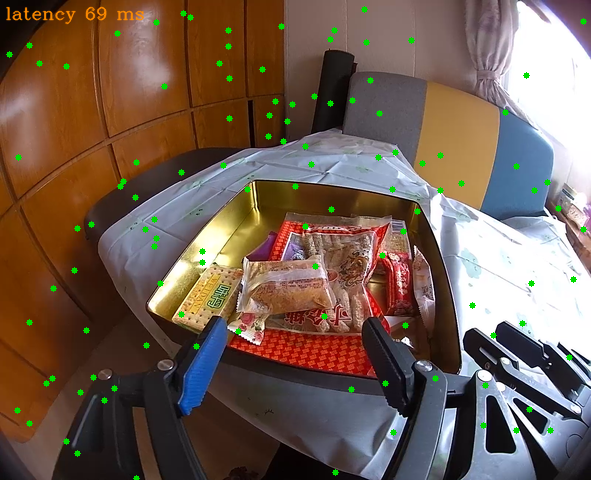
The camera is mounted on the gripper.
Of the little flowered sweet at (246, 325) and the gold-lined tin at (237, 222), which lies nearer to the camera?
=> The little flowered sweet.
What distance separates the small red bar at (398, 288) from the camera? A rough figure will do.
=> Around 214 mm.
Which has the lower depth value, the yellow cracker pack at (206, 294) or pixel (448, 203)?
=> The yellow cracker pack at (206, 294).
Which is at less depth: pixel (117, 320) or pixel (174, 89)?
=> Pixel (174, 89).
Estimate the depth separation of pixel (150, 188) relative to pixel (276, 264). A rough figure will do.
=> Around 291 mm.
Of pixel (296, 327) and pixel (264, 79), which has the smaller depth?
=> Pixel (296, 327).
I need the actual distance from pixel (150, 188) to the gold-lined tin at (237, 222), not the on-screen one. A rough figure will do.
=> Around 380 mm.
